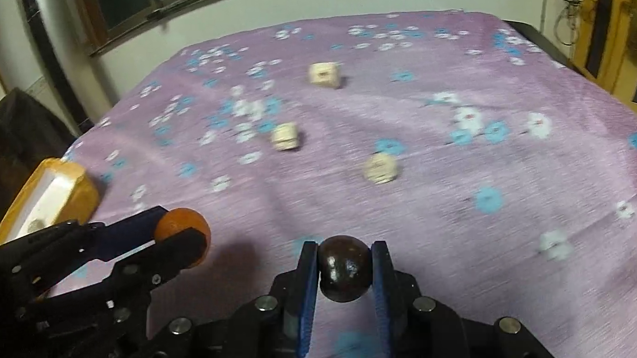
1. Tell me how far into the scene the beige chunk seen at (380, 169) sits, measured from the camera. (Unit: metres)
0.201 metres
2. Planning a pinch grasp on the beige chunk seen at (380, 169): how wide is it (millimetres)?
24 millimetres
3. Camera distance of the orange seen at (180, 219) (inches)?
5.4 inches
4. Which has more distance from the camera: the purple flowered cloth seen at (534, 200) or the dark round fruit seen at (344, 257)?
The purple flowered cloth
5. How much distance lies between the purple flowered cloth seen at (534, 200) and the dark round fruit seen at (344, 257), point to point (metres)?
0.147 metres
